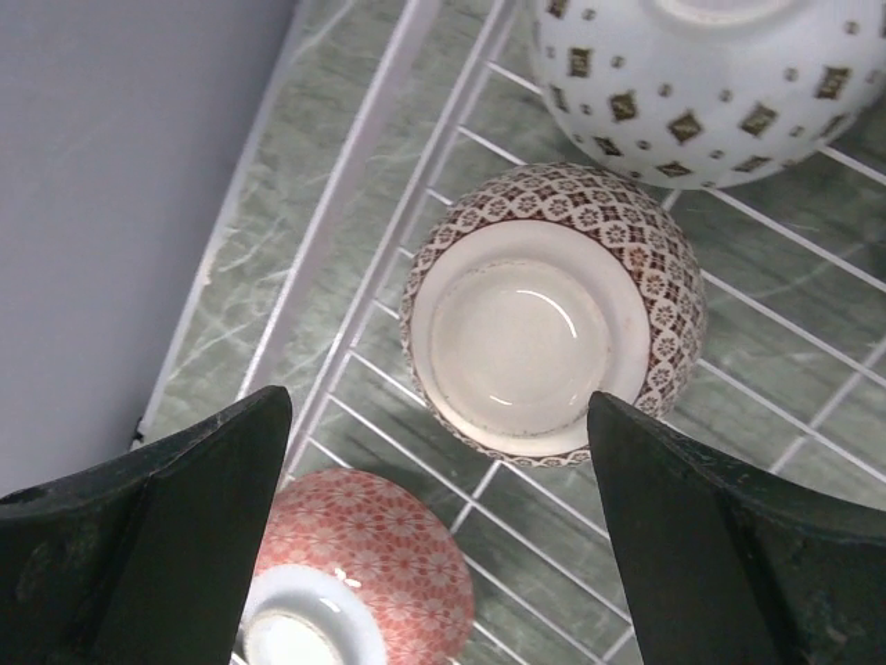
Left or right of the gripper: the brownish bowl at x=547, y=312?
That's right.
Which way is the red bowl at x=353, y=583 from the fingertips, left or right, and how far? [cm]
About 3.7 centimeters to the left.
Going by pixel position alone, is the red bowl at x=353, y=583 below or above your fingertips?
In the 2D image, the red bowl at x=353, y=583 is below the fingertips.
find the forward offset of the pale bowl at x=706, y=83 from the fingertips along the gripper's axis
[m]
0.066 meters from the fingertips.
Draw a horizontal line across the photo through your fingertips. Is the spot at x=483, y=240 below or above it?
The spot at x=483, y=240 appears above the fingertips in the photo.
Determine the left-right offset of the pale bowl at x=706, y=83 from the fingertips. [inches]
Approximately 2.8 inches to the right.
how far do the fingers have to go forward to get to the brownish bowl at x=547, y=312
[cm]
The brownish bowl at x=547, y=312 is 3.0 centimeters ahead.
